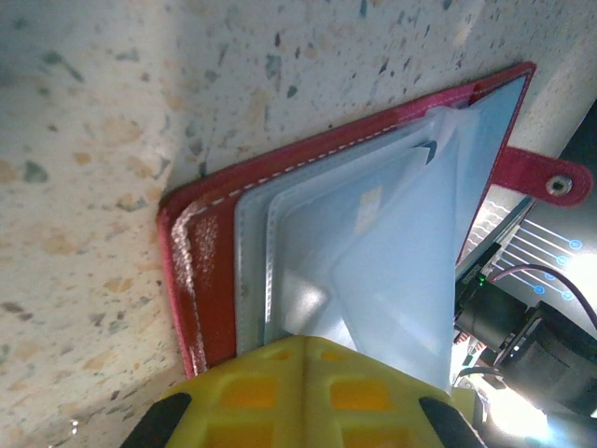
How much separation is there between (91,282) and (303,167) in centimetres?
3.8

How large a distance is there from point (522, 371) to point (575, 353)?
4.8 cm

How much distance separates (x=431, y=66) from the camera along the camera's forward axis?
8.8 cm

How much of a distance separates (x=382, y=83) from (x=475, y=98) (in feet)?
0.17

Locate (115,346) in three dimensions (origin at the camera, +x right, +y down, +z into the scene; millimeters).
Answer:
(-30, 20, 58)

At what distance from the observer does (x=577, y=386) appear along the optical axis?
1.064 ft

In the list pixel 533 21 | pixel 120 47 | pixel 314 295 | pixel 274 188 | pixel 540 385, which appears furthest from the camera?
pixel 540 385

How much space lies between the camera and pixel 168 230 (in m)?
0.05

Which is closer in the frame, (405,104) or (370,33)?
(370,33)

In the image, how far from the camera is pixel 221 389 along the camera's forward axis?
0.07 metres

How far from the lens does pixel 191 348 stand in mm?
67

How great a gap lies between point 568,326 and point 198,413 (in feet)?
1.32

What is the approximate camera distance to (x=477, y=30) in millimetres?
96

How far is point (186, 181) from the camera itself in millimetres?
52

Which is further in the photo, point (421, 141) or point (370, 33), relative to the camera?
point (421, 141)

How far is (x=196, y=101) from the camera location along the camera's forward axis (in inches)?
1.82

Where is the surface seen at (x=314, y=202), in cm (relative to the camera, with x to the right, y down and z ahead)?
(0.3, -0.4, 7.0)
